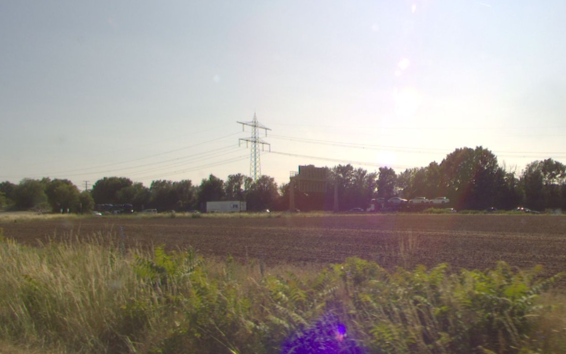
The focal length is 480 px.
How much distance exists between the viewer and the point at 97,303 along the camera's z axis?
7061mm

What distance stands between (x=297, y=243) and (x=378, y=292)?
12207 mm

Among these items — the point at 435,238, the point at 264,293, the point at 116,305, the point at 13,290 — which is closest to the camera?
the point at 264,293

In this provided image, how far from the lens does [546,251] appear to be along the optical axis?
14219 mm

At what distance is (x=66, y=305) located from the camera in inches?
287

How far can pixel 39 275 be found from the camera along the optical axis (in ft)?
27.9

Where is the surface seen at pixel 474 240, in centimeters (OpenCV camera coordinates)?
(805, 253, 1920)

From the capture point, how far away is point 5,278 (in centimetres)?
895

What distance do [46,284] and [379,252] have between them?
9283 mm

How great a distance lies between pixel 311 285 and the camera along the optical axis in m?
6.87

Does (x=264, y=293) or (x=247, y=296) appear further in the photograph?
(x=247, y=296)

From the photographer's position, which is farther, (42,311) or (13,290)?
(13,290)

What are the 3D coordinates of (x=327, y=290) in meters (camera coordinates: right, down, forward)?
(0.55, 1.34, 5.86)

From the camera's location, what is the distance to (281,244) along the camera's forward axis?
17.6 m

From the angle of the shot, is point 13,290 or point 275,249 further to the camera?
point 275,249

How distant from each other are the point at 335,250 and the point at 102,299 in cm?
915

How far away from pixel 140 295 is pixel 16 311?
2530 mm

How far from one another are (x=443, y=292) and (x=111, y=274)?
19.2ft

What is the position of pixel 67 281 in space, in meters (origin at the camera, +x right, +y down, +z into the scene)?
(-3.28, 1.57, 8.01)

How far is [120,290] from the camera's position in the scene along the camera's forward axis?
7.42m

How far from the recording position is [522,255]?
13367mm

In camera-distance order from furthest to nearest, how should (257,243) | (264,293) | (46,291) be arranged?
1. (257,243)
2. (46,291)
3. (264,293)

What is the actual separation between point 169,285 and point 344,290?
310 centimetres
